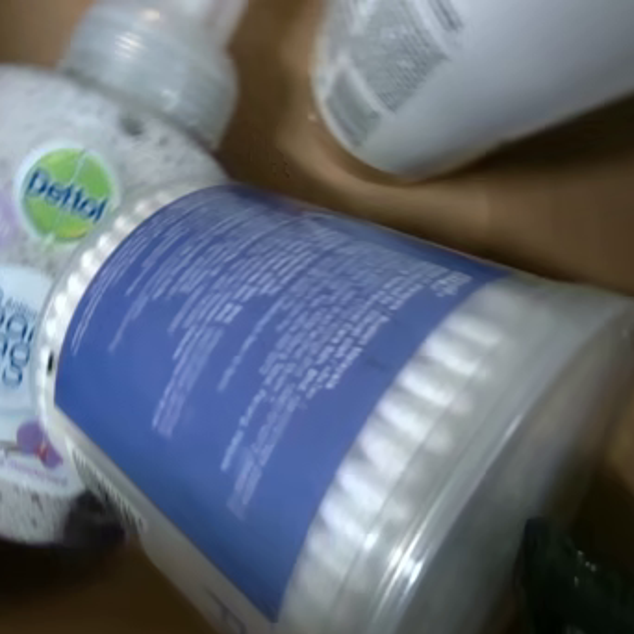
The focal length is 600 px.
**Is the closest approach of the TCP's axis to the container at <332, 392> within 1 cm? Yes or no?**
No

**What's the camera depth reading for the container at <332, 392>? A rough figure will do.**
9 cm

